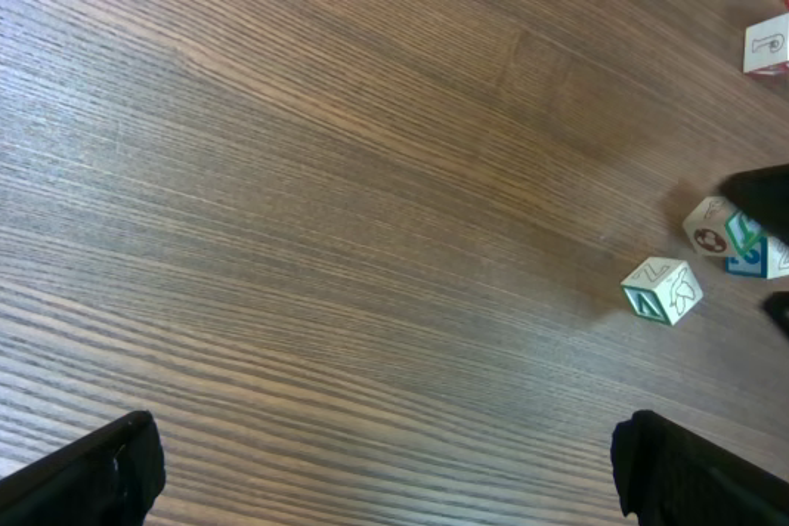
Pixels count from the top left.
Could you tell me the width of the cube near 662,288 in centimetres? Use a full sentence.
A gripper closing on the cube near 662,288 needs an opening of about 4.2 cm.

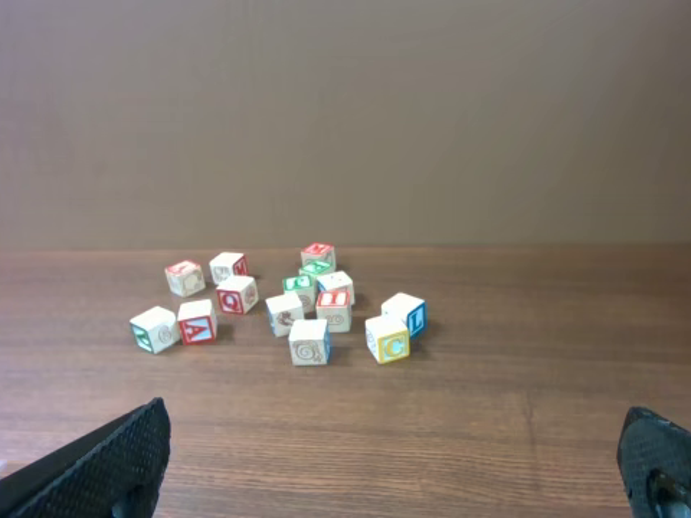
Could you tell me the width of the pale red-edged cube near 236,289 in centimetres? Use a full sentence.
A gripper closing on the pale red-edged cube near 236,289 needs an opening of about 4.1 cm.

